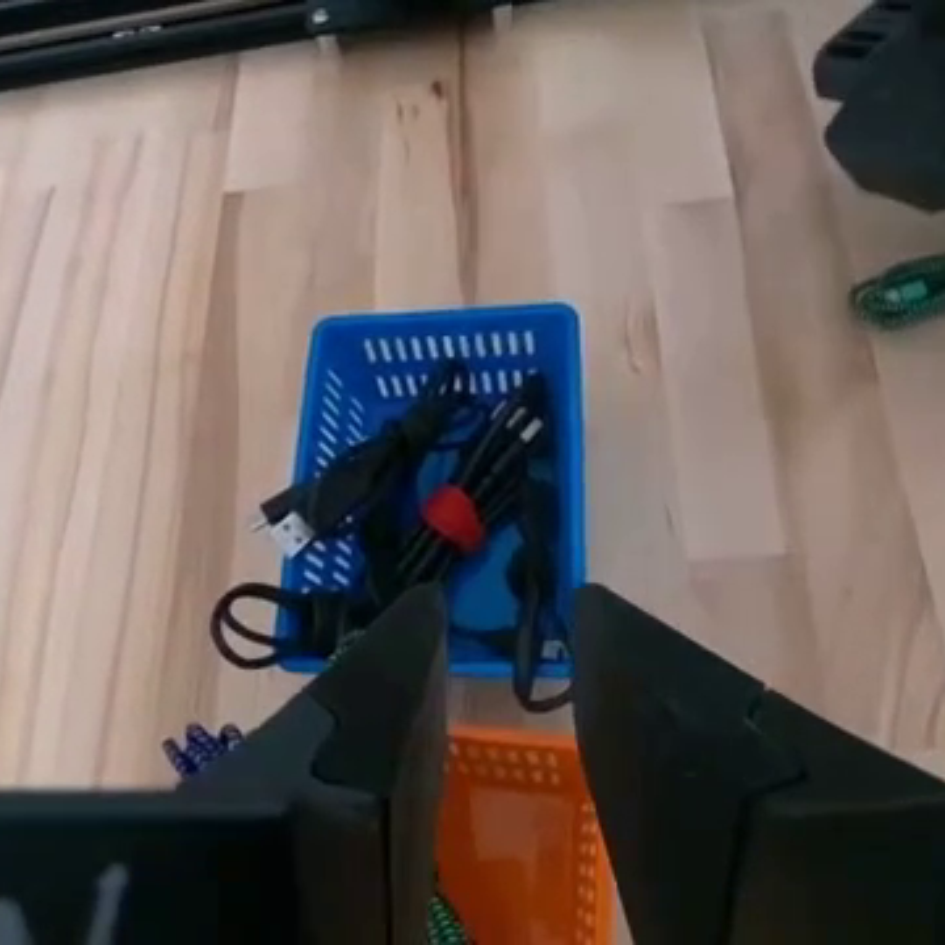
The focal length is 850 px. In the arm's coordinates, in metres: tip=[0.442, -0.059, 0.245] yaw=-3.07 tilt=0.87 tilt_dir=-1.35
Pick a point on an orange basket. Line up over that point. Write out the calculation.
Orange basket: at (523, 862)
Where the gripper would land: (576, 840)
Gap right in the image ~ -0.021 m
Gap up in the image ~ -0.007 m
Image right, in the arm's axes = (cos(yaw), sin(yaw)) = (cos(-3.07), sin(-3.07)) = (-0.997, -0.072)
Image up, in the arm's axes = (-sin(yaw), cos(yaw)) = (0.072, -0.997)
Move = gap right * image right + gap up * image up = -0.021 * (-0.997, -0.072) + (-0.007) * (0.072, -0.997) = (0.020, 0.008) m
Target = tip + move = (0.442, -0.059) + (0.020, 0.008) = (0.462, -0.051) m
Length of the move = sqrt(0.020**2 + 0.008**2) = 0.022 m
Lined up already (within 0.02 m)? 0.022 >= 0.02, so no
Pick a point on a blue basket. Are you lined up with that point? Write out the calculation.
Blue basket: at (371, 358)
Where the gripper would land: (576, 840)
Gap right in the image ~ -0.073 m
Gap up in the image ~ 0.198 m
Image right, in the arm's axes = (cos(yaw), sin(yaw)) = (cos(-3.07), sin(-3.07)) = (-0.997, -0.072)
Image up, in the arm's axes = (-sin(yaw), cos(yaw)) = (0.072, -0.997)
Move = gap right * image right + gap up * image up = -0.073 * (-0.997, -0.072) + 0.198 * (0.072, -0.997) = (0.087, -0.192) m
Target = tip + move = (0.442, -0.059) + (0.087, -0.192) = (0.529, -0.251) m
Length of the move = sqrt(0.087**2 + (-0.192)**2) = 0.211 m
Lined up (within 0.02 m)? 0.211 >= 0.02, so no
